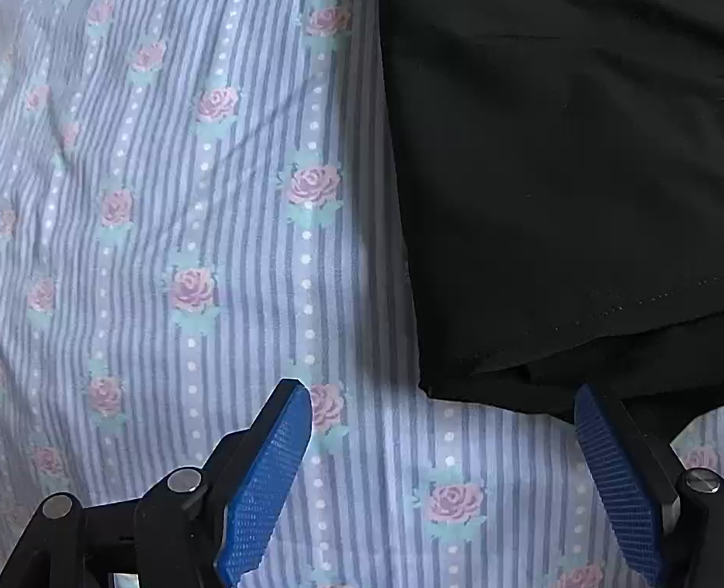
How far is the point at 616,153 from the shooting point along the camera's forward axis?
0.15 m

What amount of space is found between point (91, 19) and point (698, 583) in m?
0.37

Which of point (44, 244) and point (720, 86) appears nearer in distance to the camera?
point (720, 86)

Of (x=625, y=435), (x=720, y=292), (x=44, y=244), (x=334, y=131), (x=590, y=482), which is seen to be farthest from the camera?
(x=44, y=244)

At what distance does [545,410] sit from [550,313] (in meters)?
0.04

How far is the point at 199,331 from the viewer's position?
19.2cm

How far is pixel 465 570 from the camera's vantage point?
0.549 ft

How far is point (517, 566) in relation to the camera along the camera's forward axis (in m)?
0.16

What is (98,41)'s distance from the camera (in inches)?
9.25

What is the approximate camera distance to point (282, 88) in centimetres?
20.3

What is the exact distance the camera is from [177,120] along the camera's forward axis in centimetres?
21.0

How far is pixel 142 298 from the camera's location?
199 mm

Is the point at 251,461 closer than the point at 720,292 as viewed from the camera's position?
Yes

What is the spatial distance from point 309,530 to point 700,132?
23.0cm

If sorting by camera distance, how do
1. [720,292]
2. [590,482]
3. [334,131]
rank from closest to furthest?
[720,292], [590,482], [334,131]

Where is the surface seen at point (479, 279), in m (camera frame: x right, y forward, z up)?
(0.039, 0.155, 0.005)

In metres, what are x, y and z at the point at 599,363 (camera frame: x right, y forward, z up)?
(0.081, 0.149, -0.025)

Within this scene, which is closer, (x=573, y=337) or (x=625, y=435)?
(x=625, y=435)

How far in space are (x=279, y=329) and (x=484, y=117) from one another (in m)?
0.11

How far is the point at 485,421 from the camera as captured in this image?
0.17 m

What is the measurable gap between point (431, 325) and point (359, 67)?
0.401ft

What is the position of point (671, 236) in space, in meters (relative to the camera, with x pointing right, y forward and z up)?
(0.109, 0.143, 0.020)

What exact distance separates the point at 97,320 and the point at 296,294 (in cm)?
10.4
